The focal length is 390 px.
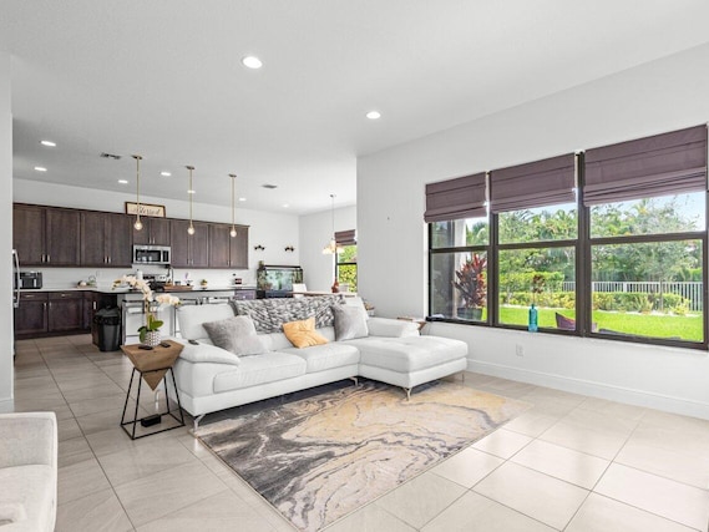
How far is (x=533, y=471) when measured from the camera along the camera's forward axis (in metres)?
2.39

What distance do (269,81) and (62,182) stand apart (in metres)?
6.29

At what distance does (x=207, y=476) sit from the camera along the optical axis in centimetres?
238

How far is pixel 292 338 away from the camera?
4199 mm

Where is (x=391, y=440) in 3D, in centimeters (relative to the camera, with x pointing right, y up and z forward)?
(28, -128, 285)

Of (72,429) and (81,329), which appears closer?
(72,429)

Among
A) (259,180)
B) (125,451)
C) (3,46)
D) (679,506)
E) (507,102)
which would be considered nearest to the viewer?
(679,506)

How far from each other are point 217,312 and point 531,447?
9.89ft

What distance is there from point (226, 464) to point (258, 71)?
10.7ft

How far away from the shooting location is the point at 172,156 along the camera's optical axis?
615 cm

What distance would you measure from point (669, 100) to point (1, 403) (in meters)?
6.26

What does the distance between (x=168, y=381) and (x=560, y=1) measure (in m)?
4.23

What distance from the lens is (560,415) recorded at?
330cm

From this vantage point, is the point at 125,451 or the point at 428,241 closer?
the point at 125,451

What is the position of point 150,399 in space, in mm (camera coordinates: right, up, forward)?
(-2014, -1317, 3915)

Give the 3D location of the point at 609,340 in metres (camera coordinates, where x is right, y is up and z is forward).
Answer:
(2.49, -0.73, 3.71)

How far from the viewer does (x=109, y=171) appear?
6.97 metres

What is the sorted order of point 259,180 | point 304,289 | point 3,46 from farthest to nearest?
point 304,289 > point 259,180 > point 3,46

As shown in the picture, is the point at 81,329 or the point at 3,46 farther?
the point at 81,329

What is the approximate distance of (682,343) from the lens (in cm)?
333

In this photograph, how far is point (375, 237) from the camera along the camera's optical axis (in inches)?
235

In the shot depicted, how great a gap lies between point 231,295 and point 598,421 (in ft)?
20.5

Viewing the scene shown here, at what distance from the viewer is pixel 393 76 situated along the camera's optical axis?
3.69m
